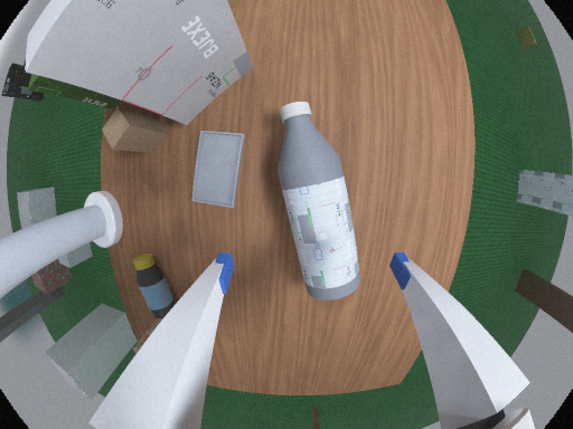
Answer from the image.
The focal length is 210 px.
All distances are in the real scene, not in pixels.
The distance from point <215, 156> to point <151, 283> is 7.3 inches.
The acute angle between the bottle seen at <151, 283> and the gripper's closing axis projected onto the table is 79°.
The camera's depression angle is 78°.
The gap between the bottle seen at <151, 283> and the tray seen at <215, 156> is 4.0 inches.
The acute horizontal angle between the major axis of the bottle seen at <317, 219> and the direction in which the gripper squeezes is 76°.
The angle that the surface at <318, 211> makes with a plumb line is 83°.
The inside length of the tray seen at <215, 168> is 3.2 inches.
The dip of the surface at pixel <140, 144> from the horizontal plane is 90°.
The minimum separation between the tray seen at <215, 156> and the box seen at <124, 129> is 2.0 inches.
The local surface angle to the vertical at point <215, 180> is 90°.
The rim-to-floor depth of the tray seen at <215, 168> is 0.3 inches.
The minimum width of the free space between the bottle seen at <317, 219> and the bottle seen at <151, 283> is 7.5 inches.
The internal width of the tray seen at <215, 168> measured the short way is 1.9 inches.
